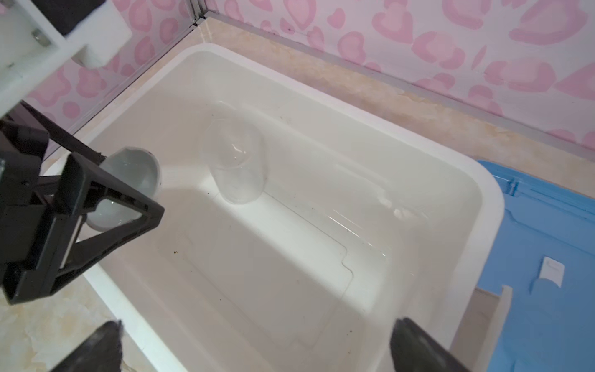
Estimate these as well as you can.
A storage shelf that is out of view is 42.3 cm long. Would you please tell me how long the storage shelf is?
42.3 cm long
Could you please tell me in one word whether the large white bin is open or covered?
Open
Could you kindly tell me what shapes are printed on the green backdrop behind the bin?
The backdrop is actually pink rather than green, and it is printed with hearts.
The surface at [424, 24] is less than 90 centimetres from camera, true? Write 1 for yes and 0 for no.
1
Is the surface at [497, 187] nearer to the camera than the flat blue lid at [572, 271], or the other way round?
surface at [497, 187]
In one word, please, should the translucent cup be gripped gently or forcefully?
Gently
